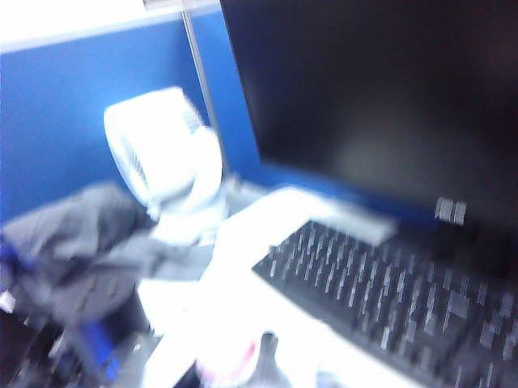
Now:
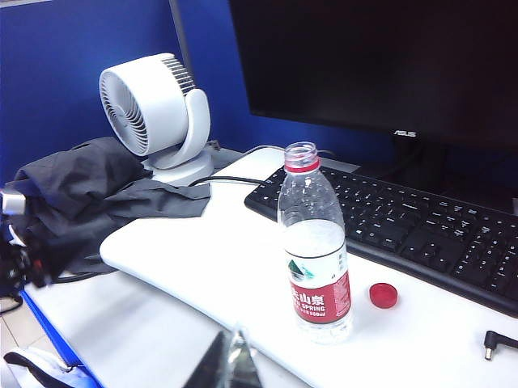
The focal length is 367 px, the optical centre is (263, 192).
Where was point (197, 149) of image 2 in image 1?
[207, 197]
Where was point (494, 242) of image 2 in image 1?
out of view
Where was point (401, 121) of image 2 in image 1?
[444, 195]
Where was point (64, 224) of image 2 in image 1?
[46, 290]
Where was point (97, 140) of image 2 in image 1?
[94, 191]
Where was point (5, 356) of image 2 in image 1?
out of view
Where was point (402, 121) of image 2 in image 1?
[445, 195]
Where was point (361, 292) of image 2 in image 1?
out of view
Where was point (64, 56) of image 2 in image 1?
[66, 98]
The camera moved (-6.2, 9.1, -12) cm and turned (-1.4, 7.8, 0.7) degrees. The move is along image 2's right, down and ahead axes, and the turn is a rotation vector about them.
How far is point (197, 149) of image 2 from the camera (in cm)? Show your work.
Match in image 1: (207, 197)
Lens distortion: small
With the camera's turn undone = (207, 197) rotated by (1.4, -7.8, -0.7) degrees = (154, 189)
Disparity in x = 154 - 197 = -43 px
Pixels from centre = 154 - 263 = -109 px
Depth = (focal length · move right - pixels from centre · move ahead) / disparity = (367 · (-6.2) - (-109) · (-12)) / (-43) = (-2275.4 - 1308) / (-43) = -3583.4 / (-43) = 83.3 cm
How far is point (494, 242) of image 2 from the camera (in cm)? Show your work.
Match in image 1: out of view, so can't triangulate
Estimated depth ≈ 46.3 cm
